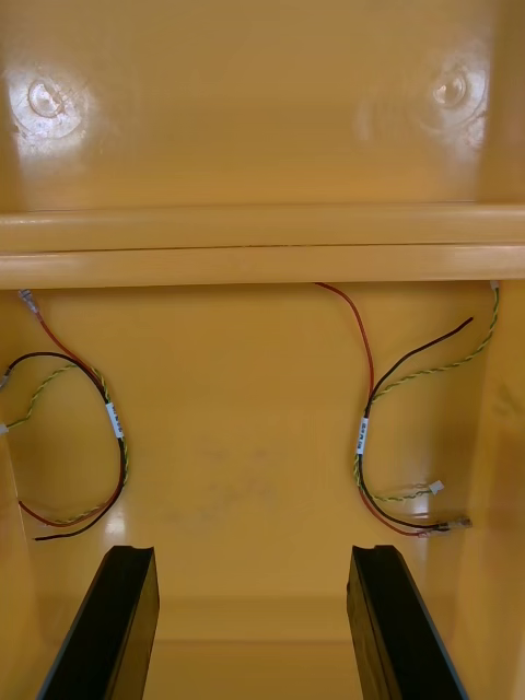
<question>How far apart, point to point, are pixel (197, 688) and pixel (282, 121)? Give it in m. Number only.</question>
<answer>0.360</answer>
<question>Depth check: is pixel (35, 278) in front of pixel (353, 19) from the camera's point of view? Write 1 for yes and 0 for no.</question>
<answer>1</answer>
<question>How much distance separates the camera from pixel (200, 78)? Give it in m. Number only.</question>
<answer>0.219</answer>
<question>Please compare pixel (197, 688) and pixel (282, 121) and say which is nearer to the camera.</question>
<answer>pixel (282, 121)</answer>
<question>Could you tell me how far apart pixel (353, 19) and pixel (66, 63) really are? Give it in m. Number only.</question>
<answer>0.147</answer>
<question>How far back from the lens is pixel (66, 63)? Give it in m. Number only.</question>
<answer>0.218</answer>
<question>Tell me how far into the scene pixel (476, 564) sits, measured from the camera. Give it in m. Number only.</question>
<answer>0.282</answer>
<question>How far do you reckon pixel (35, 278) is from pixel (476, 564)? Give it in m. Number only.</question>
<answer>0.312</answer>
